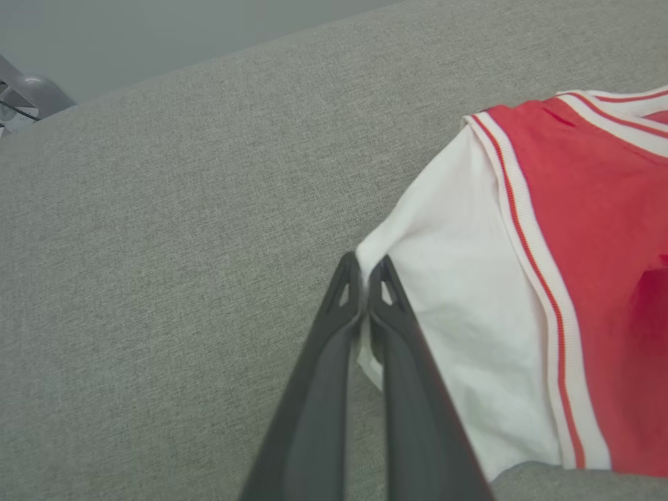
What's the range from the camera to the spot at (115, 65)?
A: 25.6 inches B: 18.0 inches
B
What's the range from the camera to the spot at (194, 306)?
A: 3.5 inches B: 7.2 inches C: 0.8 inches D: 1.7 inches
B
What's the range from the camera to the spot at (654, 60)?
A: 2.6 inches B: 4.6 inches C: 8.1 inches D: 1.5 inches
C
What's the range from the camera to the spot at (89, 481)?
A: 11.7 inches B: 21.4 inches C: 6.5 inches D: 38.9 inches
C
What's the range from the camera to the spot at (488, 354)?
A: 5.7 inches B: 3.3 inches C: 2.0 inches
A
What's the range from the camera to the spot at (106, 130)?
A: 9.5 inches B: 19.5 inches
A
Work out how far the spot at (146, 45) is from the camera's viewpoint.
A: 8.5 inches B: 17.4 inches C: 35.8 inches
B
